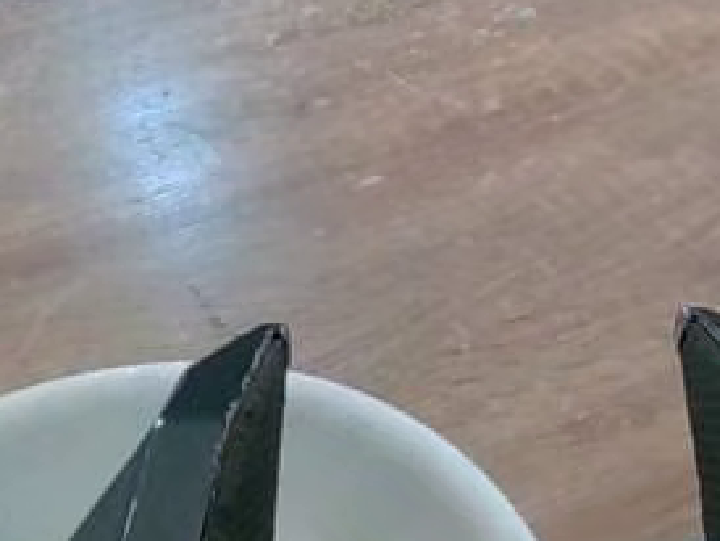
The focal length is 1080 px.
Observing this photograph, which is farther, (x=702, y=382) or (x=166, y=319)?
(x=166, y=319)

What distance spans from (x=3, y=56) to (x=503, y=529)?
37.1cm

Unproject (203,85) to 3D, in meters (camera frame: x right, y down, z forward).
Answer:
(-0.062, -0.075, 0.428)

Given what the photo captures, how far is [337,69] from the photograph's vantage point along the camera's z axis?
427 millimetres

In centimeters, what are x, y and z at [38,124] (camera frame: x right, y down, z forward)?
(-12.5, -5.7, 41.6)

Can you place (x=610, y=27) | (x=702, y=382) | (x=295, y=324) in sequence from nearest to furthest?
(x=702, y=382), (x=295, y=324), (x=610, y=27)

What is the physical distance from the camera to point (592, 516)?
235 mm

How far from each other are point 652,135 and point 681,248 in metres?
0.07

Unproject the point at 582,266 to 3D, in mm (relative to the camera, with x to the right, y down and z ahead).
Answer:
(65, -2, 307)

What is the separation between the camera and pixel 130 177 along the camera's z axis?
376 mm

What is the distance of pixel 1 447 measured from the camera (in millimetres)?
208

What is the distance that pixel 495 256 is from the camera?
316mm

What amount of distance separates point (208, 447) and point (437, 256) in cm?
23.9

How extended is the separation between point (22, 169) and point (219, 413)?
1.064 feet

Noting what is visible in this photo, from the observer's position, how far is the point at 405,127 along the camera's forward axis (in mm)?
385

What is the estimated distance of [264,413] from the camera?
97 millimetres

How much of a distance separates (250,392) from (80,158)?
31.6 cm

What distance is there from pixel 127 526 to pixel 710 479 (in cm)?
5.4

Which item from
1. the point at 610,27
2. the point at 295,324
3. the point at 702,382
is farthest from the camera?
the point at 610,27

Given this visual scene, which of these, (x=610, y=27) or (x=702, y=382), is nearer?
(x=702, y=382)

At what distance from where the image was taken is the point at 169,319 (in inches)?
12.28

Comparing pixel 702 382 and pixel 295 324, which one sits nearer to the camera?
pixel 702 382

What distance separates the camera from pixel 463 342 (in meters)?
0.29
